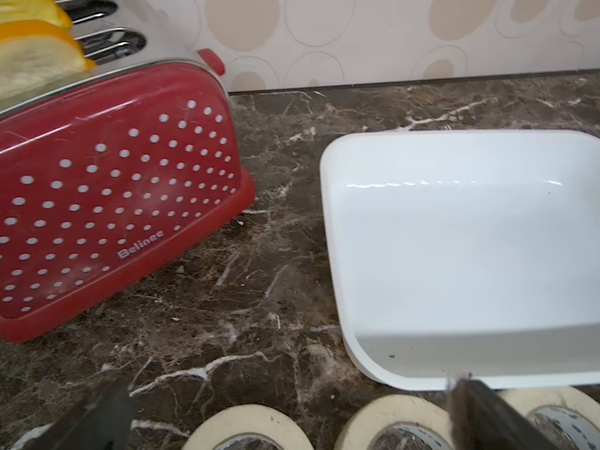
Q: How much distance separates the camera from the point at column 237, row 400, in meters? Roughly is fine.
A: 0.31 m
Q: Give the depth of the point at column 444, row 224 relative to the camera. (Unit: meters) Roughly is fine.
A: 0.41 m
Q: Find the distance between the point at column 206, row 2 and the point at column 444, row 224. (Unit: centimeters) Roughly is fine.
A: 41 cm
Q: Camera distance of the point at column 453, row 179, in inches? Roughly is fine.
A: 17 in
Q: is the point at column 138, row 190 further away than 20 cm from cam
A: yes
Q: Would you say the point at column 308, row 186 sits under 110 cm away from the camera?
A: yes
